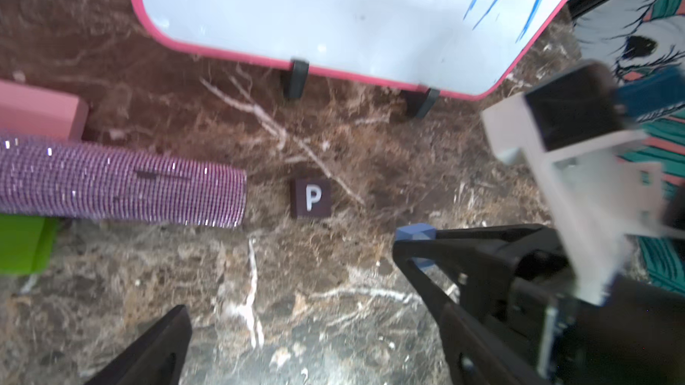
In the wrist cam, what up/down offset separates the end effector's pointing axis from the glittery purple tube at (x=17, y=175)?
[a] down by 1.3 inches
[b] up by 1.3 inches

b

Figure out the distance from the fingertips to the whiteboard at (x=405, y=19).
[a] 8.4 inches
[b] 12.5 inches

a

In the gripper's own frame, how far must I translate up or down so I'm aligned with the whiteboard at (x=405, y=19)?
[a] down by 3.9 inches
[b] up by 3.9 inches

b

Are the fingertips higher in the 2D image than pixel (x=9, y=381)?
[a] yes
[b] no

a

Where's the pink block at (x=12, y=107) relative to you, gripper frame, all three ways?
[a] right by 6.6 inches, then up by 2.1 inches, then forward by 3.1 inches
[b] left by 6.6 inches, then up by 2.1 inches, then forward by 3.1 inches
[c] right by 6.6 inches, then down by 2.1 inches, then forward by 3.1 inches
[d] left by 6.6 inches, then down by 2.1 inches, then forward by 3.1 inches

b

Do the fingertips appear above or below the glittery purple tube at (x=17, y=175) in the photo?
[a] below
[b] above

a

